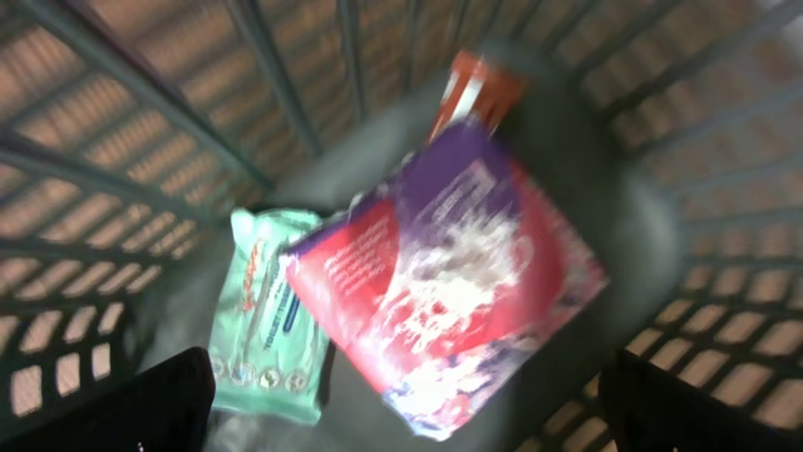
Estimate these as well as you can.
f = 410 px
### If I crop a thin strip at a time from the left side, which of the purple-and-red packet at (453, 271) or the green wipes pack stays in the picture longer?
The purple-and-red packet

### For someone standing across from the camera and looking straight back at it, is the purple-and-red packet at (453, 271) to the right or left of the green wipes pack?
Left

